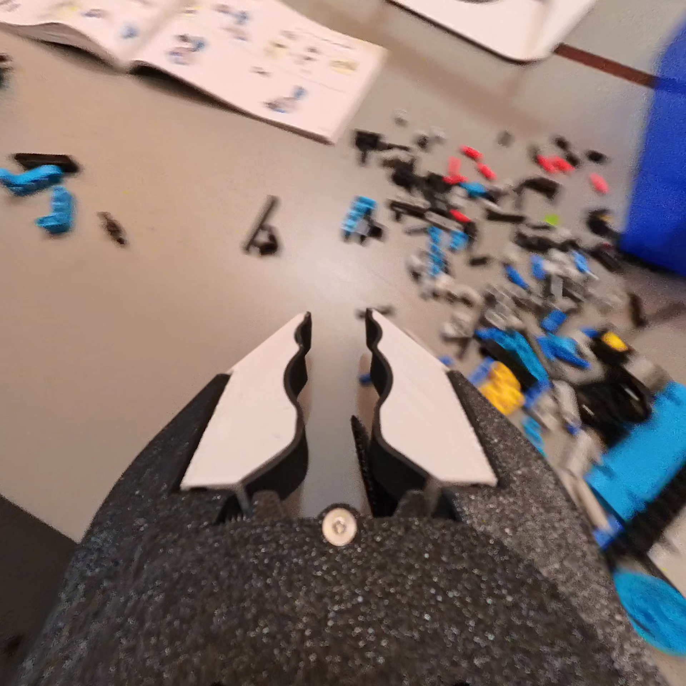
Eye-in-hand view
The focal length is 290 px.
Distance, the point at (x=509, y=295) to the partly built model near (x=612, y=427), in cm? A rough figure will do. Answer in a sentence. Answer: Measured point to point, the point at (x=509, y=295) and the partly built model near (x=612, y=427) are 9 cm apart.
Who is nearer to the camera, the table near (x=167, y=297) or the point at (x=180, y=130)? Answer in a sentence. Answer: Out of the table near (x=167, y=297) and the point at (x=180, y=130), closest to the camera is the table near (x=167, y=297).
At what distance from the camera does the partly built model near (x=612, y=427) appear, in cm? A rough figure will do. Answer in a sentence. Answer: From where the picture was taken, the partly built model near (x=612, y=427) is about 16 cm away.
